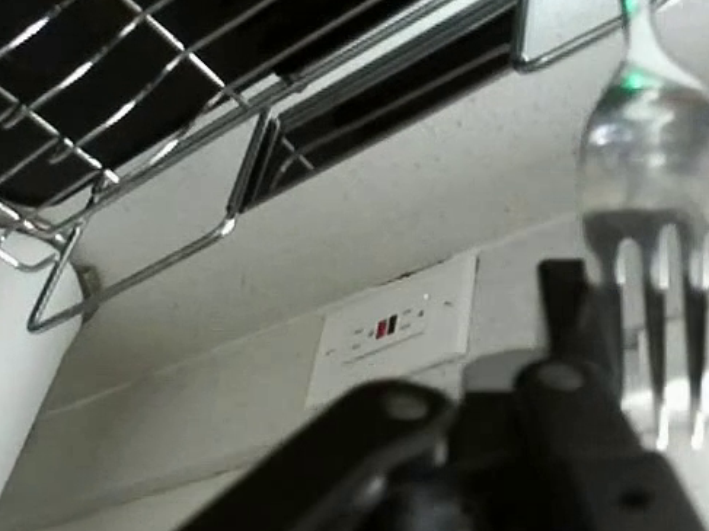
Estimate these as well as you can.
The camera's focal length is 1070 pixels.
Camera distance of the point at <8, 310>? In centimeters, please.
68.5cm
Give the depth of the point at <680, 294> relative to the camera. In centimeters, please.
15.8cm
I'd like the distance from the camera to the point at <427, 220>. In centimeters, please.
66.9cm
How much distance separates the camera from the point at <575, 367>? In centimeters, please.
12.6cm
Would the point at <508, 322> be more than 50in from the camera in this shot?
No
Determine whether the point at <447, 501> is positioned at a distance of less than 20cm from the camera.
Yes
